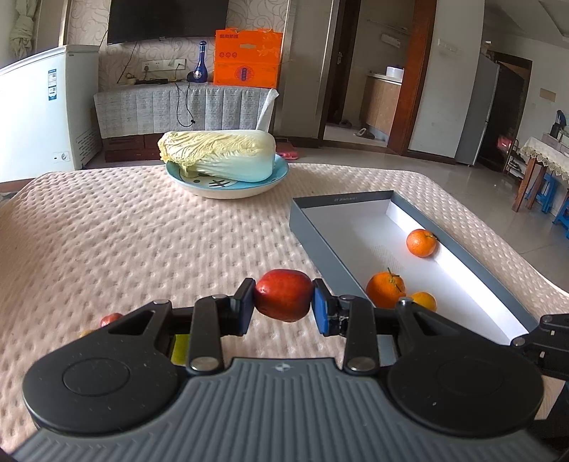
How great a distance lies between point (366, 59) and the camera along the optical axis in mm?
2986

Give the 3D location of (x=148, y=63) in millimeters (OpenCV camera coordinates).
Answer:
(-1044, -1227, 1576)

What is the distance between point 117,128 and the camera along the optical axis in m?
1.451

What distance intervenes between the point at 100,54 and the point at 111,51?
102 mm

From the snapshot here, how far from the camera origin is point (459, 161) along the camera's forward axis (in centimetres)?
283.7

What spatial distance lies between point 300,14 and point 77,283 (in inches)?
86.98

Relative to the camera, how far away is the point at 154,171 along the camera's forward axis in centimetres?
43.9

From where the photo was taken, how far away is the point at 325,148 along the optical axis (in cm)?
235.0

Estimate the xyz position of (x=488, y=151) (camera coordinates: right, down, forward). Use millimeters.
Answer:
(3087, -1085, 3011)

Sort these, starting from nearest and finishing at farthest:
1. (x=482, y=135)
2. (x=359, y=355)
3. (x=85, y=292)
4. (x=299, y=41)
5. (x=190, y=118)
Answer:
(x=359, y=355)
(x=85, y=292)
(x=190, y=118)
(x=299, y=41)
(x=482, y=135)

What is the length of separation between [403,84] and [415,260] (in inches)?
106.33

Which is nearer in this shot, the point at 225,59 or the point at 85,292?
the point at 85,292

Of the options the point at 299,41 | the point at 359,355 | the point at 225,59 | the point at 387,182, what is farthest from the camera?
the point at 299,41

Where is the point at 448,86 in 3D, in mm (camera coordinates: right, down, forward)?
(1774, -1467, 2170)

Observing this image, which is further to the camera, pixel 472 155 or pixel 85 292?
pixel 472 155

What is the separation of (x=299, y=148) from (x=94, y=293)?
213.3 cm

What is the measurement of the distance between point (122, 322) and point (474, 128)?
3735 millimetres

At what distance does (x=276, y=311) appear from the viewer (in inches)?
5.13

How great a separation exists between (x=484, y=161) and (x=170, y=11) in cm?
430.6

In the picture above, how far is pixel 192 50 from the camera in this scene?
1.610 metres

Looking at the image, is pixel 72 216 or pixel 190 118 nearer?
pixel 72 216

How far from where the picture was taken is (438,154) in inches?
105.30

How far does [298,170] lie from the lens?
0.513 m
